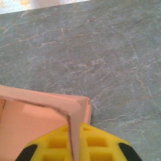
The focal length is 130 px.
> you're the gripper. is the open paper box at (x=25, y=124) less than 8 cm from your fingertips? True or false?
False
